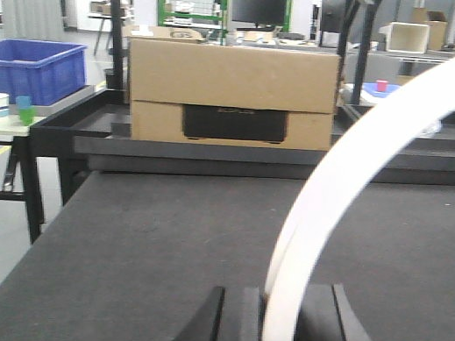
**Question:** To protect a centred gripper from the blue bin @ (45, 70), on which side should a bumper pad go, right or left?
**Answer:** left

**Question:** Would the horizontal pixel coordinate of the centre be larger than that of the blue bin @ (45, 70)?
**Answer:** yes

